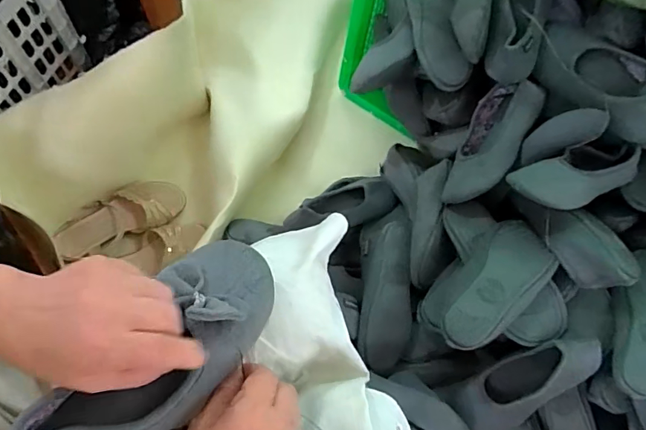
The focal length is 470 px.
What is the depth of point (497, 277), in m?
0.627
